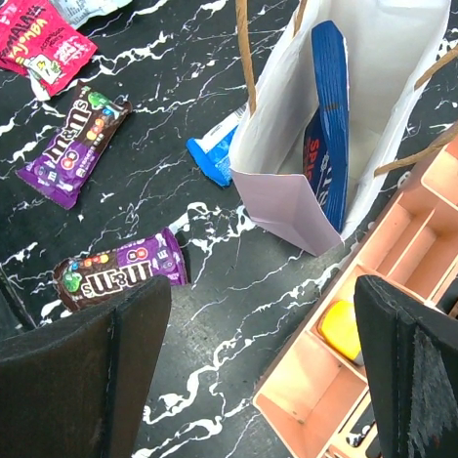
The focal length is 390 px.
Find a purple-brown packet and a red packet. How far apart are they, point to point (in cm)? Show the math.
Purple-brown packet: pixel (59, 173), depth ≈ 38.6 cm
Red packet: pixel (27, 39), depth ≈ 40.3 cm
Gap in the image plane ≈ 15.1 cm
Depth gap = 40.3 - 38.6 = 1.7 cm
Total distance = √(gap in the image plane² + depth gap²) = √(15.1² + 1.7²) = 15.2 cm
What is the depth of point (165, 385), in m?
0.39
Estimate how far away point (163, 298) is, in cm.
13.8
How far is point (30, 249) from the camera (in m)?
0.40
